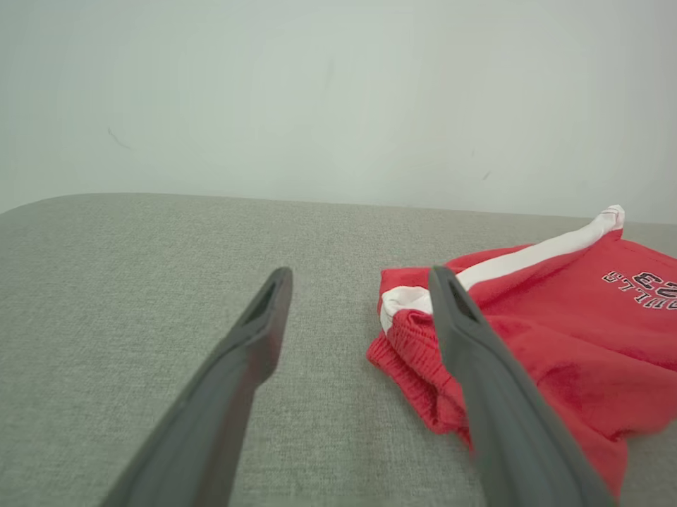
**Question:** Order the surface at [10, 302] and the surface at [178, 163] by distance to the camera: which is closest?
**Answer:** surface at [10, 302]

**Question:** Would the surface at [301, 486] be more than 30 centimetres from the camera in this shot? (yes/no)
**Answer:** No.

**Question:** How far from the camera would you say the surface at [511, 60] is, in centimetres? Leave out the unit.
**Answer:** 43.6

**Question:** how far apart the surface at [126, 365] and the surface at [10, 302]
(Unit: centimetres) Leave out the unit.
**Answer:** 11.2

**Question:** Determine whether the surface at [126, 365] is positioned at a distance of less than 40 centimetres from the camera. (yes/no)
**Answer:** Yes.

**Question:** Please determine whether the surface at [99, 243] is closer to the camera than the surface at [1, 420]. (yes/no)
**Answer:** No.

